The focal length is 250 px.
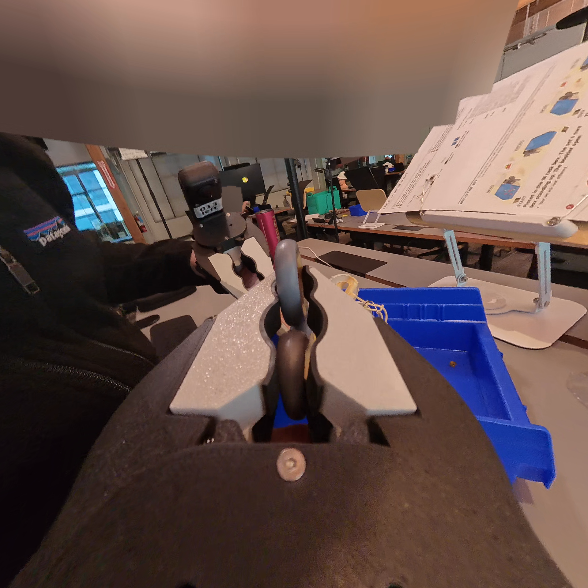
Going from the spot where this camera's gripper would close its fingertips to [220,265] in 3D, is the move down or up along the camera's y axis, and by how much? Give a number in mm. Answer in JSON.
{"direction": "up", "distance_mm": 22}

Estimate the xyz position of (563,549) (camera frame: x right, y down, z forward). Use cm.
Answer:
(20.2, 19.1, 18.5)

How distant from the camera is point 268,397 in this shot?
0.07 meters

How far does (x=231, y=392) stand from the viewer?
0.07 m

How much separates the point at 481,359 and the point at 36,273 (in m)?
0.46

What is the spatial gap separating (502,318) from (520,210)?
0.18 metres

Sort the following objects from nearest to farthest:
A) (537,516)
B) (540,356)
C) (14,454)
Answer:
(14,454) < (537,516) < (540,356)

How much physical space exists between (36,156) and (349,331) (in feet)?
1.10

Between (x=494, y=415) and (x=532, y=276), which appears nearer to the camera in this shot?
(x=494, y=415)

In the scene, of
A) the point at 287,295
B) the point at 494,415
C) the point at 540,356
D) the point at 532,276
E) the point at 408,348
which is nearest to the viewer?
the point at 408,348

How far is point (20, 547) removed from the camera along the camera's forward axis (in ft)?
0.48

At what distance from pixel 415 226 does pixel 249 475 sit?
2383mm

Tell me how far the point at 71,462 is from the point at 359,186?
2.56m

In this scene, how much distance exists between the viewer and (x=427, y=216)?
1.467 feet

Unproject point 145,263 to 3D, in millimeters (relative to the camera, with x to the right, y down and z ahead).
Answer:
(-246, -50, 410)

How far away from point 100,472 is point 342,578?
5.0 centimetres

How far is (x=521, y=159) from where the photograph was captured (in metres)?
0.35

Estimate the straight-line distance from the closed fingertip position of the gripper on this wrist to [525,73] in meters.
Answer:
0.59

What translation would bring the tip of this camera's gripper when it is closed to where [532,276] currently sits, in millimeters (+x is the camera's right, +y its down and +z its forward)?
(1181, -72, 1070)

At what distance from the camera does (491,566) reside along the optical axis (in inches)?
1.50

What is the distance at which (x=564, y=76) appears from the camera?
0.36 metres

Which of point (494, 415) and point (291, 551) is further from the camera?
point (494, 415)

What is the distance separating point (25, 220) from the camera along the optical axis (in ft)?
0.60

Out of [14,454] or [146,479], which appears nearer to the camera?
[146,479]

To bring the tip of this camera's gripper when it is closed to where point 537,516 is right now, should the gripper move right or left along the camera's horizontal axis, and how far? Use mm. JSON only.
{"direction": "right", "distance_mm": 200}

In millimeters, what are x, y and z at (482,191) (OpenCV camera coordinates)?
(288, -156, 376)

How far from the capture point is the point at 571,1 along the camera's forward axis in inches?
161.19
